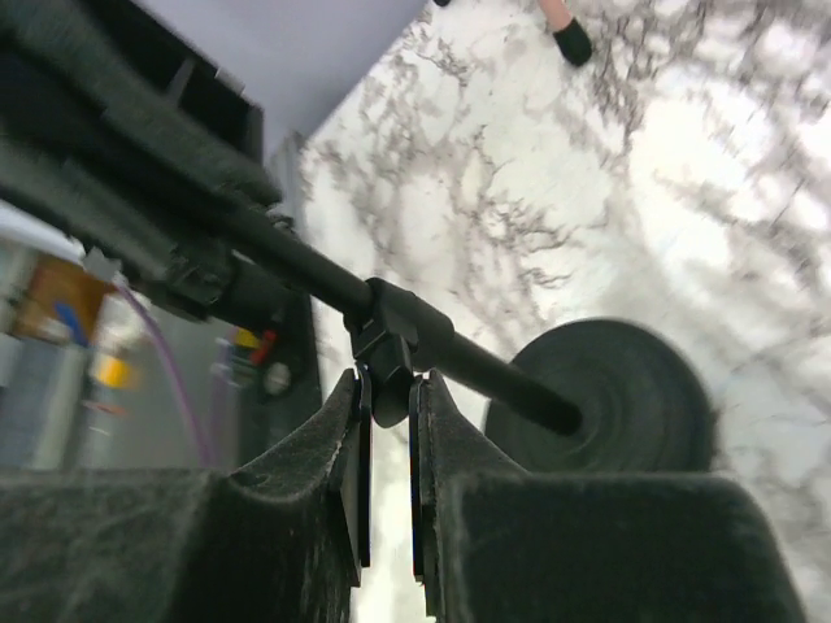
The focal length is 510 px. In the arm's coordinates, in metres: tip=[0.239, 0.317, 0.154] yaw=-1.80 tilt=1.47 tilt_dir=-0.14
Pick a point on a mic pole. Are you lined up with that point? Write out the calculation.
Mic pole: pixel (481, 370)
Where the gripper would land if it went straight down: (399, 381)
Gap right in the picture ≈ 0.005 m
Gap up in the picture ≈ 0.015 m
Picture right, in the arm's axes = (cos(yaw), sin(yaw)) = (cos(-1.80), sin(-1.80)) = (-0.227, -0.974)
Picture up, in the arm's axes = (-sin(yaw), cos(yaw)) = (0.974, -0.227)
Move = gap right × picture right + gap up × picture up = 0.005 × (-0.227, -0.974) + 0.015 × (0.974, -0.227) = (0.013, -0.008) m
Target = tip + move = (0.239, 0.317) + (0.013, -0.008) = (0.252, 0.309) m
Length of the move = √(0.013² + (-0.008)²) = 0.015 m
Lined up (within 0.02 m)? 0.015 < 0.02, so yes
